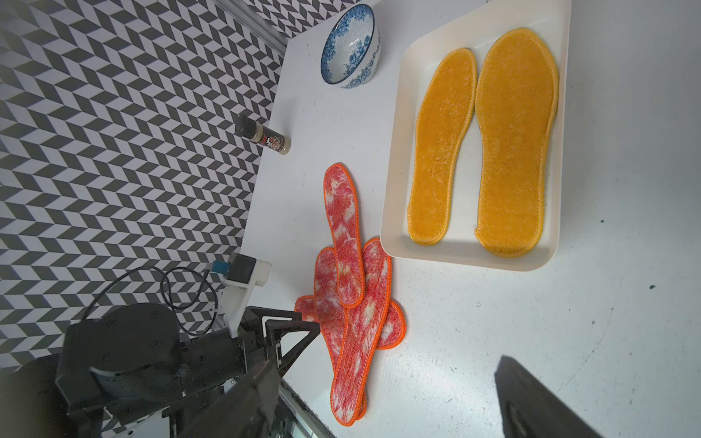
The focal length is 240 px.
What are the coordinates, in centimetres, of the yellow insole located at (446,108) in a camera-centered frame with axes x forward, y right, z up?

[31.1, 10.2, 14.2]

